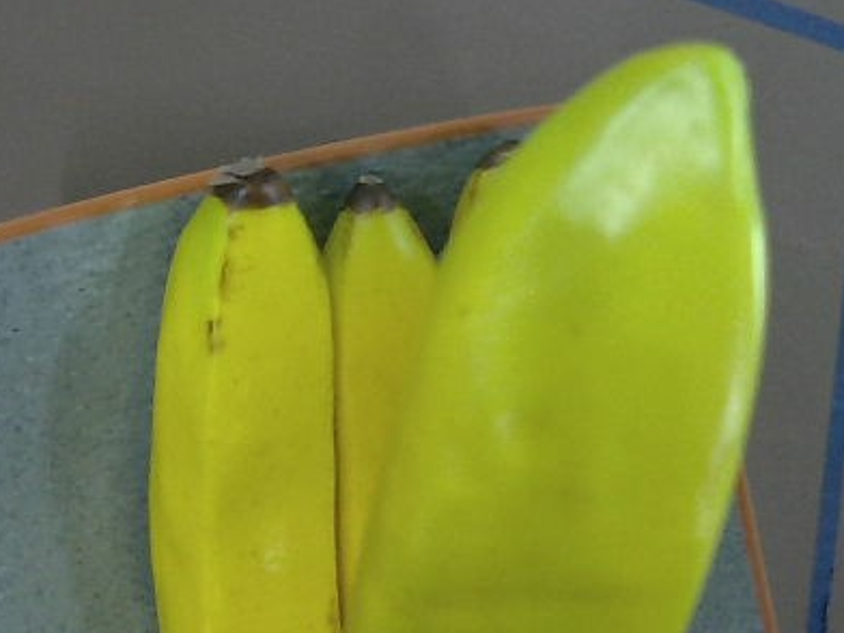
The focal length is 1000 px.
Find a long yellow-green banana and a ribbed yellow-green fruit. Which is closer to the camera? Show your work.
Long yellow-green banana: pixel (556, 489), depth ≈ 12.9 cm
Ribbed yellow-green fruit: pixel (242, 472), depth ≈ 20.9 cm
Comparison: 12.9 < 20.9
Answer: long yellow-green banana
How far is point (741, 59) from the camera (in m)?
0.363
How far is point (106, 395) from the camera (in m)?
0.229
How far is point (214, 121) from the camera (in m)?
0.290
